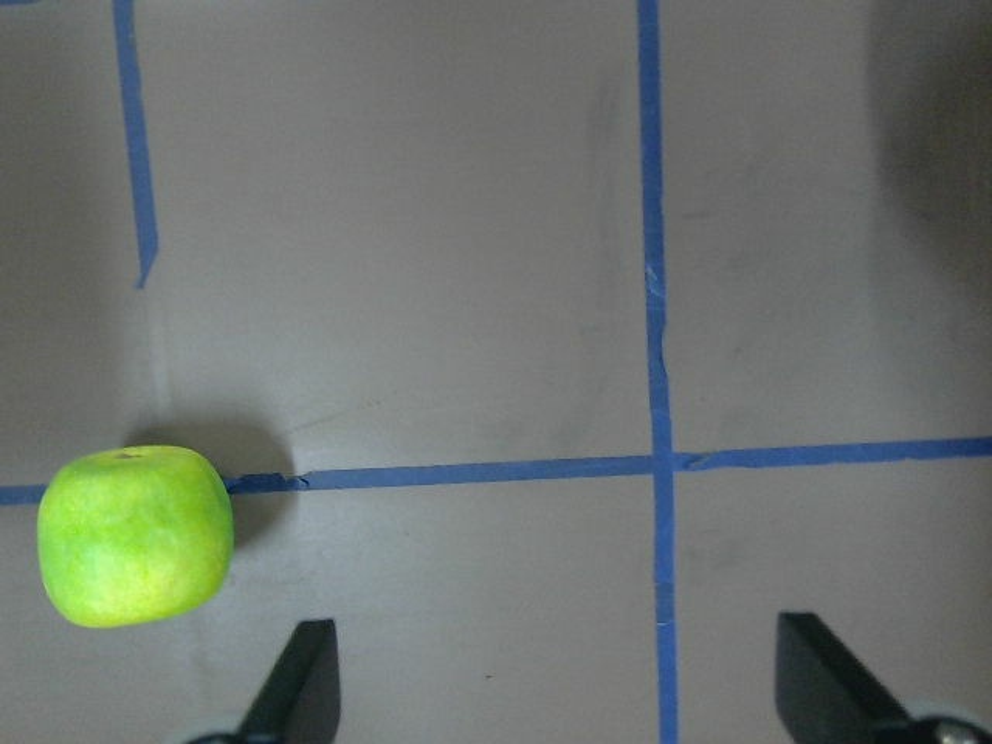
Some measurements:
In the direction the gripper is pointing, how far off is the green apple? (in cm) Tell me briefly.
I'd say 13.5 centimeters.
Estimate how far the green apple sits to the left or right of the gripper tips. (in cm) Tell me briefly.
Maybe 16.2 centimeters left.
